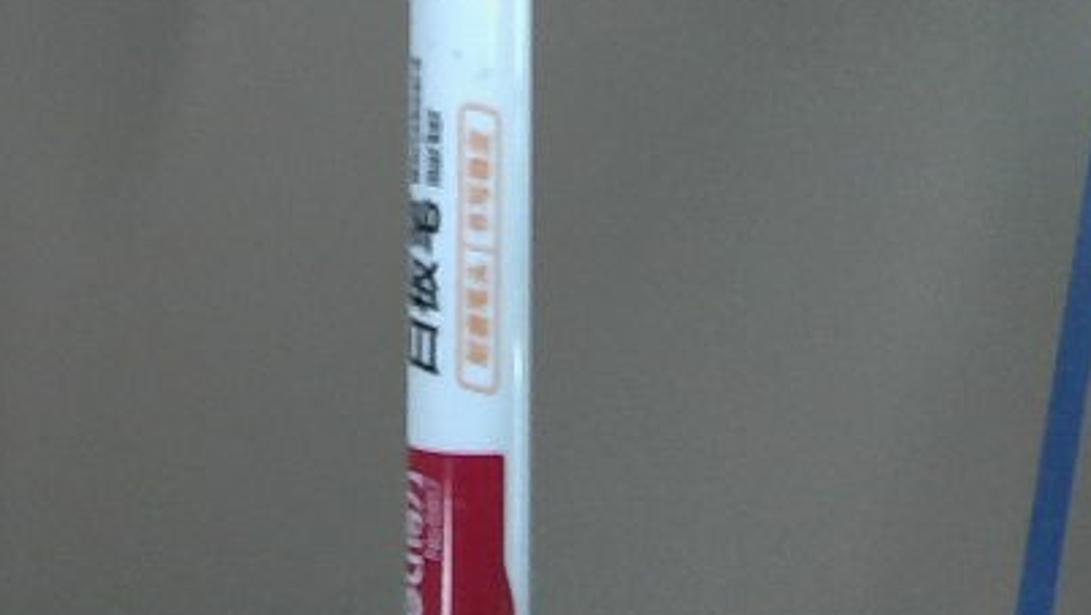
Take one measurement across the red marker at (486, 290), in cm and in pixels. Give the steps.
Physical span ~ 1.3 cm
Opposite edges: (410, 290), (529, 291)
Span in pixels = sqrt((529 - 410)**2 + (291 - 290)**2) = 119 px
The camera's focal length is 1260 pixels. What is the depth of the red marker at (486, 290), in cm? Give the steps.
Depth = focal length * physical span / span in pixels = 1260 * 1.3 / 119 = 13.8 cm
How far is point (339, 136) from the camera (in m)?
0.313
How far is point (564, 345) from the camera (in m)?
0.314
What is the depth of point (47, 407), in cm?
30.0
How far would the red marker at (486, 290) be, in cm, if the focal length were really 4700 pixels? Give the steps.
Depth = focal length * physical span / span in pixels = 4700 * 1.3 / 119 = 51.3 cm
